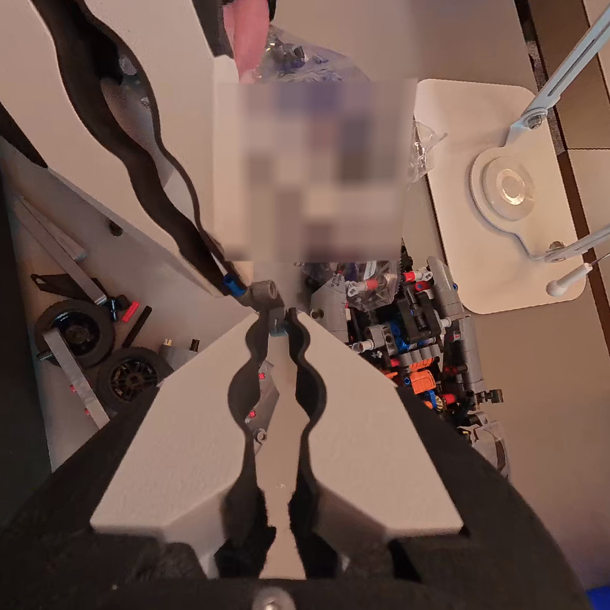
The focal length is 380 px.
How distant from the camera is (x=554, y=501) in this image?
334 mm

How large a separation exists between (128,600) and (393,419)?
6.1cm

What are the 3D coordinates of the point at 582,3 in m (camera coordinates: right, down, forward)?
(0.322, -0.346, 0.521)

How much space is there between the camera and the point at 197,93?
10.3 cm

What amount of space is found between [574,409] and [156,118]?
424 mm

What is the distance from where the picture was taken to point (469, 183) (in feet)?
1.245

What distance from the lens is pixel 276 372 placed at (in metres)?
0.270

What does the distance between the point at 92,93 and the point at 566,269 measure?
431 mm

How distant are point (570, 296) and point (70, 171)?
17.14 inches

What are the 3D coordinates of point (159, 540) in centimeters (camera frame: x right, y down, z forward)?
(-2.4, 3.9, 5.6)

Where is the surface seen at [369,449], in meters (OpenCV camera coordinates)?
(0.013, 0.031, 0.076)

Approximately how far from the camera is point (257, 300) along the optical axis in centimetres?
14.5

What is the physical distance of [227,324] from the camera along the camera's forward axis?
0.267m

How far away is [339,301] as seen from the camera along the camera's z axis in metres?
0.248

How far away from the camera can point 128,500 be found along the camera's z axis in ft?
0.200

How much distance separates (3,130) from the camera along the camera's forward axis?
0.108 meters

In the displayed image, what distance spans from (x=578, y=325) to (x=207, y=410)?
0.428m
